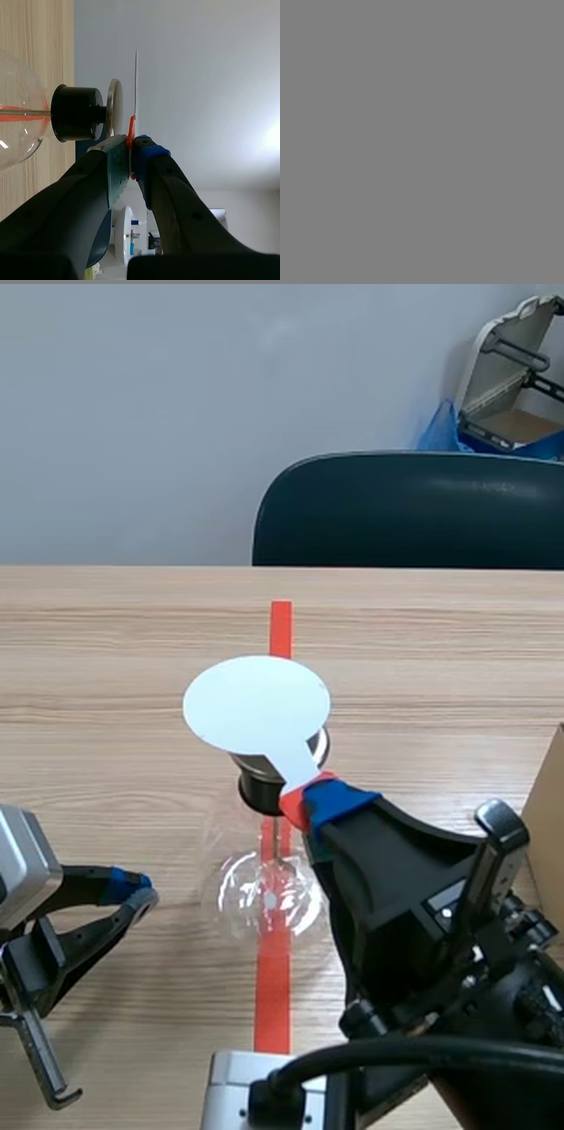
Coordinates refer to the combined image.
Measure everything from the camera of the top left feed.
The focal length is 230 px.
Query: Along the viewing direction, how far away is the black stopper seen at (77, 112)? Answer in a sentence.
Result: The distance between the lens and the black stopper seen at (77, 112) is 5.7 inches.
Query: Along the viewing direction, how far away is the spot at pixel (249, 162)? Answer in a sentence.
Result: The distance between the lens and the spot at pixel (249, 162) is 82.4 inches.
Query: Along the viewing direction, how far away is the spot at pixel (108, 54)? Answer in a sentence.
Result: The distance between the lens and the spot at pixel (108, 54) is 45.5 inches.
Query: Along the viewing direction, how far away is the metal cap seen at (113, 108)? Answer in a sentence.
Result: The distance between the lens and the metal cap seen at (113, 108) is 5.6 inches.
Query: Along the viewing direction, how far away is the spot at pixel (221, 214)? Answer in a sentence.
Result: The distance between the lens and the spot at pixel (221, 214) is 102.6 inches.
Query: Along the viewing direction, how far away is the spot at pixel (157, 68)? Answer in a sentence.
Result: The distance between the lens and the spot at pixel (157, 68) is 48.9 inches.
